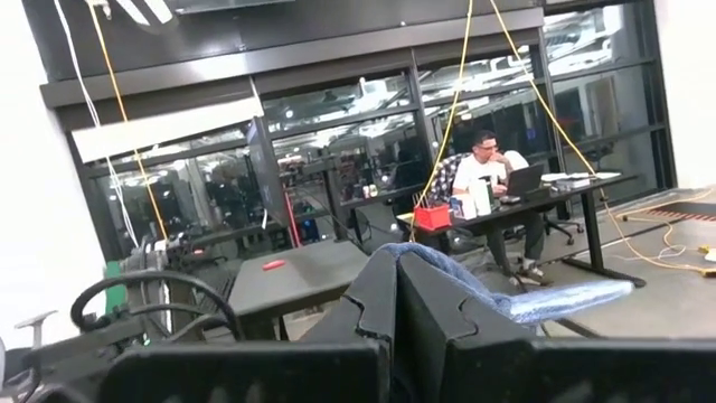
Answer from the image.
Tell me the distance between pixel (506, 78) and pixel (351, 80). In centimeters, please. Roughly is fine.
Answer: Approximately 188 cm.
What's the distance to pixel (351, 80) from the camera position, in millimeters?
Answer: Around 3774 mm.
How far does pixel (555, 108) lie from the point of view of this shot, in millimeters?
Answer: Roughly 4438 mm.
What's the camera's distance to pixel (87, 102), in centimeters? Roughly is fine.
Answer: Approximately 314 cm.
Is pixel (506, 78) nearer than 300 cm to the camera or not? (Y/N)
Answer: N
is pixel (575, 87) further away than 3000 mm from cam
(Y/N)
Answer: Y
